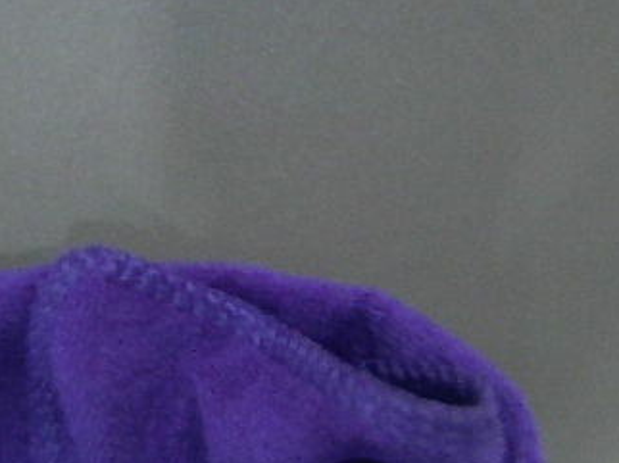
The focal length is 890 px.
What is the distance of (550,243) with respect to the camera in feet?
0.572

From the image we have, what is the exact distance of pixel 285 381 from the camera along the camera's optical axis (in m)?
0.144

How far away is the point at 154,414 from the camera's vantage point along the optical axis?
0.483 feet

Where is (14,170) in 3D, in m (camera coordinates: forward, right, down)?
(0.160, -0.054, -0.011)

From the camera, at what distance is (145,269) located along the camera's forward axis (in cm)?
14.5

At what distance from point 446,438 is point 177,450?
0.044 metres

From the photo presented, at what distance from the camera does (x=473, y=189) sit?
0.171 meters

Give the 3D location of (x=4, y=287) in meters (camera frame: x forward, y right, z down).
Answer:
(0.149, -0.052, 0.010)

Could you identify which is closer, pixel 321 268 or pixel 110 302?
pixel 110 302

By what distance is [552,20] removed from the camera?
0.170 m

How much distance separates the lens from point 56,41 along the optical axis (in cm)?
15.9

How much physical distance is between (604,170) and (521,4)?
3.5 cm

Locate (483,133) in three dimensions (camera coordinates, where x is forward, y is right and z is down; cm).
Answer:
(17.1, 3.2, -1.8)

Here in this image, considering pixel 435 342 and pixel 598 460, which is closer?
pixel 435 342

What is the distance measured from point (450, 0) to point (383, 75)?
18 mm

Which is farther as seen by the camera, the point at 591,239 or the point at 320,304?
the point at 591,239

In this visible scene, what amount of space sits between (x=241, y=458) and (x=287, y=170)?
5.4 centimetres

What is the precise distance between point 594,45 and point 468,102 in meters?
0.026

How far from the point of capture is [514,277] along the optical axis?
0.571ft

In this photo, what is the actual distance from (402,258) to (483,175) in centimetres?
2.2

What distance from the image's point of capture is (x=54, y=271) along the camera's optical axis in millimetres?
145
